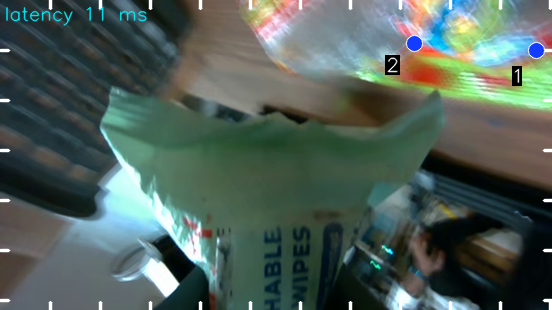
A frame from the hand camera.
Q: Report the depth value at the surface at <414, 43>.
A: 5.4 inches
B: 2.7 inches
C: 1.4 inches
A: A
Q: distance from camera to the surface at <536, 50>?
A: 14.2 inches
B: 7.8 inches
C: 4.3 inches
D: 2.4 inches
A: C
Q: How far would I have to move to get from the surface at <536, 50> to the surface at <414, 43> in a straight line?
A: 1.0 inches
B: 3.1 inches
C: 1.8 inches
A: C
